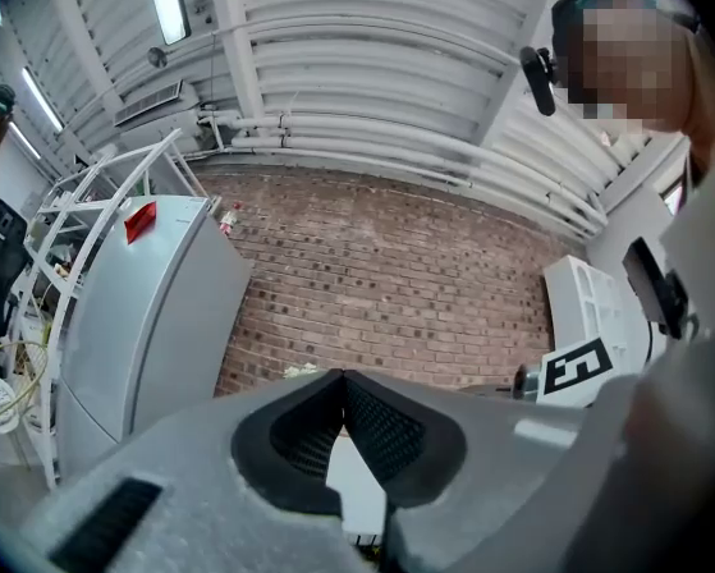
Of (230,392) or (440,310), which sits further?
(440,310)

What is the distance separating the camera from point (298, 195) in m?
1.344

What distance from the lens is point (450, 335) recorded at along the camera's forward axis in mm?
1083

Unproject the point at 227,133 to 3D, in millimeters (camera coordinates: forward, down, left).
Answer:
(1164, -1320, 1110)

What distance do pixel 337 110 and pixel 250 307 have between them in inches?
67.52

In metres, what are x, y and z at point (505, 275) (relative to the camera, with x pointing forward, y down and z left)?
(1.280, -0.069, -1.123)

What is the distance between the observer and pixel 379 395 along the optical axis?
0.263 ft

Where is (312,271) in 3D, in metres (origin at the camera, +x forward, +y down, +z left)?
(1.134, -0.088, 0.268)

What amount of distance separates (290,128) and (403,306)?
154.6cm

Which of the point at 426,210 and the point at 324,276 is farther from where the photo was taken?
the point at 426,210

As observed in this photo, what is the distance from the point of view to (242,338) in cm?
95.0

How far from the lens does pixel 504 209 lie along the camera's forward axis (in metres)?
1.569

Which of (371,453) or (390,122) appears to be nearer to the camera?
(371,453)

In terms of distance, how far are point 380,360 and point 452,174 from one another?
151.7cm

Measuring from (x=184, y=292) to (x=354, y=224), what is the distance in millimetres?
1062

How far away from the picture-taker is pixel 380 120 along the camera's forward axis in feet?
4.401

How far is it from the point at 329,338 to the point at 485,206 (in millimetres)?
1753

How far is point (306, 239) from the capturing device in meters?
1.208

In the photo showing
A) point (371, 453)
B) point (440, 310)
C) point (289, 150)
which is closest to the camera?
point (371, 453)

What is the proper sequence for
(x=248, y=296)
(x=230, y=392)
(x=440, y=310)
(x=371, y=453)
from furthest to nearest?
1. (x=440, y=310)
2. (x=248, y=296)
3. (x=230, y=392)
4. (x=371, y=453)

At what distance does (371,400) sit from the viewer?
83mm

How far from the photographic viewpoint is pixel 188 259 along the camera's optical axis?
20.32 inches

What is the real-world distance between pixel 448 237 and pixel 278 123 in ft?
4.946
